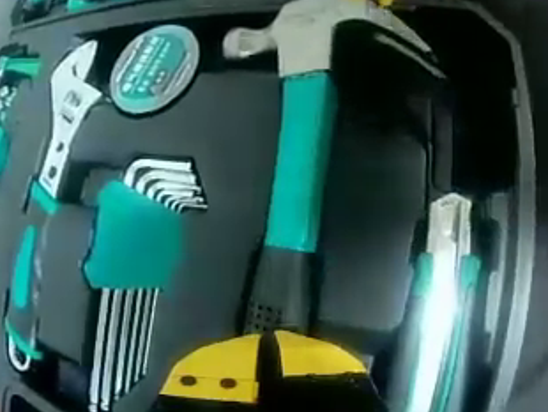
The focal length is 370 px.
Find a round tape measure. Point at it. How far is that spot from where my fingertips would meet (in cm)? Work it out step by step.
Where the fingertips would meet: at (249, 311), depth ≈ 12.4 cm
Round tape measure: at (152, 66), depth ≈ 18.5 cm
Ahead = object depth - fingertip depth = 18.5 - 12.4 = 6.1 cm
Right of the fingertips ≈ -5.2 cm
Down from the fingertips ≈ -10.3 cm
Distance = sqrt(ahead^2 + right^2 + down^2) = sqrt(6.1^2 + (-5.2)^2 + (-10.3)^2) = 13.1 cm
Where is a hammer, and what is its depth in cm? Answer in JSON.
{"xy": [294, 152], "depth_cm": 14.0}
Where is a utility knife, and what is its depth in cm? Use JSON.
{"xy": [446, 274], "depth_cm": 12.2}
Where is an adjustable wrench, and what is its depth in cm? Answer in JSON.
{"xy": [57, 115], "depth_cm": 20.2}
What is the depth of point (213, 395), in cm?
7.2
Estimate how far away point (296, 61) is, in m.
0.148
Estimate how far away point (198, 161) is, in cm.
16.2
